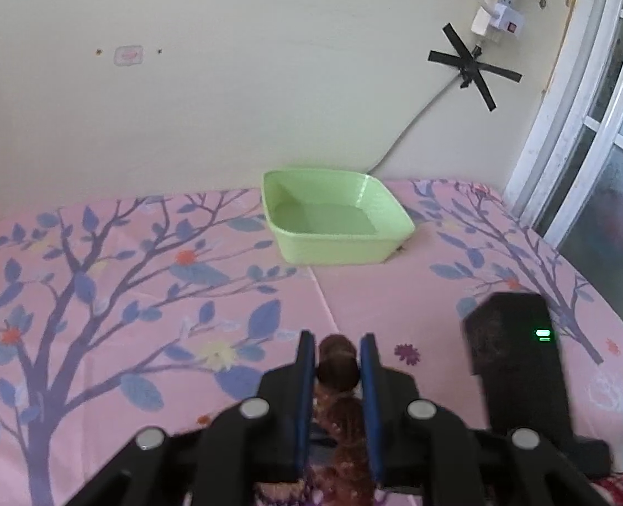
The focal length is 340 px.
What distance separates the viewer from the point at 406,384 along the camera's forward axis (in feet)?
0.30

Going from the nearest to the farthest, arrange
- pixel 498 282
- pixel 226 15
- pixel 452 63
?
1. pixel 226 15
2. pixel 498 282
3. pixel 452 63

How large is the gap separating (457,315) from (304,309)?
0.17 meters

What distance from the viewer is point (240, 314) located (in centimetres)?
32.1

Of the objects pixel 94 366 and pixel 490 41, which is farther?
pixel 490 41

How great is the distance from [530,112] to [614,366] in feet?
1.73

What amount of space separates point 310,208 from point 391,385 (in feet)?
1.34

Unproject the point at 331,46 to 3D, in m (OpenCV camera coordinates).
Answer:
(0.022, -0.273, 0.389)

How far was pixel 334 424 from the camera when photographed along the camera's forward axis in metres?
0.11

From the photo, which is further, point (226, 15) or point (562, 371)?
point (226, 15)

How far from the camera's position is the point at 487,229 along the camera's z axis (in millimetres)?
530

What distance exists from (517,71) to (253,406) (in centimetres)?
69.4

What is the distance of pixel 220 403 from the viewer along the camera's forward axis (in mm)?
246

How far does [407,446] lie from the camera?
68 millimetres

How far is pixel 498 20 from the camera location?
350 millimetres

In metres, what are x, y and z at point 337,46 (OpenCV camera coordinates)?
(0.030, -0.275, 0.392)

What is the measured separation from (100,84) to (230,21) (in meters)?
0.17

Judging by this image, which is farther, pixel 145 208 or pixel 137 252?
pixel 145 208

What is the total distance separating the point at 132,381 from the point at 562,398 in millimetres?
299

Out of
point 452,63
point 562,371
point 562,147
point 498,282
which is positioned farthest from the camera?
point 562,147

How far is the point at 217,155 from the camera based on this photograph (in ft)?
1.47

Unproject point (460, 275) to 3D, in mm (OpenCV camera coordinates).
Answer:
(196, 29, 417)

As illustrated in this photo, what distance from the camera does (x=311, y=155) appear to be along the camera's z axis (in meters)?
0.49
